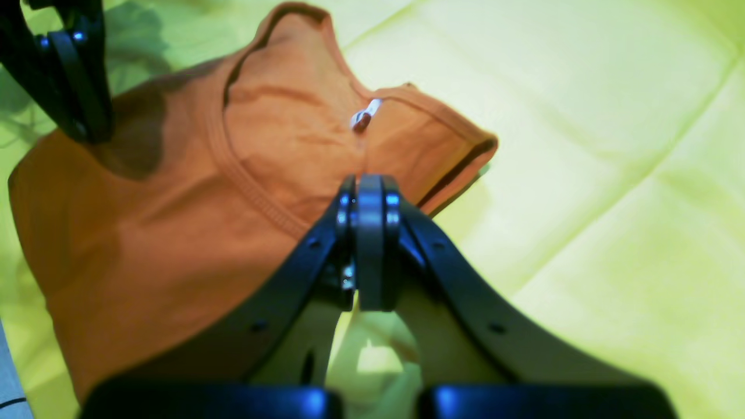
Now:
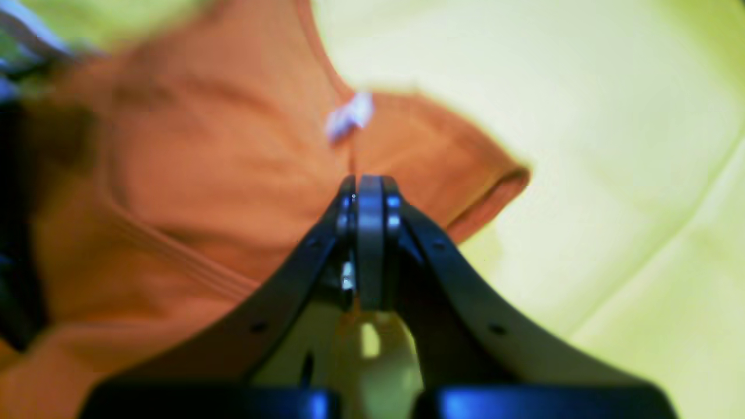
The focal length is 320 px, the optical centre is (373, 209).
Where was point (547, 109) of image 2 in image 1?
[514, 84]
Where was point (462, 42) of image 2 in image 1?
[437, 43]
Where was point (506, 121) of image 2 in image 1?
[478, 98]
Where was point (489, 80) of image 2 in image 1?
[462, 68]
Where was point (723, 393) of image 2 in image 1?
[691, 297]
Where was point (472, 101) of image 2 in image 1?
[447, 87]
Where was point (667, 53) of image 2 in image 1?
[629, 22]
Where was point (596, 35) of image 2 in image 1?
[558, 18]
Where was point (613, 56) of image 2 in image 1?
[574, 32]
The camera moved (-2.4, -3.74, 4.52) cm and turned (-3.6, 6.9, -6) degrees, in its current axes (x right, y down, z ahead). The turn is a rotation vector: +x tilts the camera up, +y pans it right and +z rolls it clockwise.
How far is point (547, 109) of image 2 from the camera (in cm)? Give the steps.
Match in image 1: (514, 84)
Lens distortion: small
With the camera's turn undone = (514, 84) rotated by (3.6, -6.9, 6) degrees = (486, 80)
Shift in x = 486 - 547 = -61 px
Pixels from centre = 486 - 373 = 113 px
Depth = (focal length * move right - pixels from centre * move ahead) / shift = (320 * (-2.4) - 113 * 4.52) / (-61) = (-768 - 510.76) / (-61) = -1278.76 / (-61) = 21.0 cm
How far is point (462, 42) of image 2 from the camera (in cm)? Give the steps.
Match in image 1: (437, 43)
Lens distortion: small
With the camera's turn undone = (437, 43) rotated by (3.6, -6.9, 6) degrees = (417, 26)
Shift in x = 417 - 462 = -45 px
Pixels from centre = 417 - 373 = 44 px
Depth = (focal length * move right - pixels from centre * move ahead) / shift = (320 * (-2.4) - 44 * 4.52) / (-45) = (-768 - 198.88) / (-45) = -966.88 / (-45) = 21.5 cm
